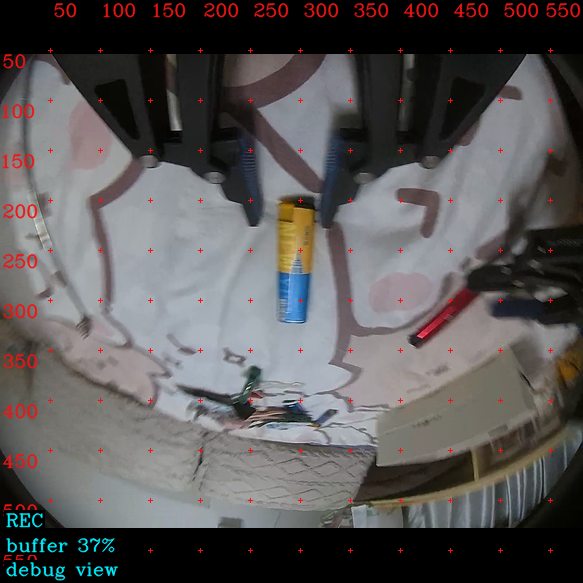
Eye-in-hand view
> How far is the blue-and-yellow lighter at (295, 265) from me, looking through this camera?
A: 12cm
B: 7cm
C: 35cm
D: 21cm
A
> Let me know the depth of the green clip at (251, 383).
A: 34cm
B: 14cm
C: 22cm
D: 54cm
C
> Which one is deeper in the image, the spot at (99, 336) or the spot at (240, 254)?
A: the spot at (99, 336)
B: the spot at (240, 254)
A
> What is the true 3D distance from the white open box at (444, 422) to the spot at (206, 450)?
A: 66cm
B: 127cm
A
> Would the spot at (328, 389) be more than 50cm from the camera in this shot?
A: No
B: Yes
A
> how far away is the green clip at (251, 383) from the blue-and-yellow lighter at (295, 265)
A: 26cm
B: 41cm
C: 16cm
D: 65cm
C
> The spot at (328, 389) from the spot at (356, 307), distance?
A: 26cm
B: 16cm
B
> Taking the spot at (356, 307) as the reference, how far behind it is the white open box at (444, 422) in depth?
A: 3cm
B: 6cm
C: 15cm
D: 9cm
D
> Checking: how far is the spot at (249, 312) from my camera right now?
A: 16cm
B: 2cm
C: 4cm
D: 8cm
A
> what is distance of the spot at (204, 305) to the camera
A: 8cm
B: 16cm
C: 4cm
B
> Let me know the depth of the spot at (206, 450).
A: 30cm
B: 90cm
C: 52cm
C
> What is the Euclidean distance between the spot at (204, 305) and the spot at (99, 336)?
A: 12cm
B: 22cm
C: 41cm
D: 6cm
B
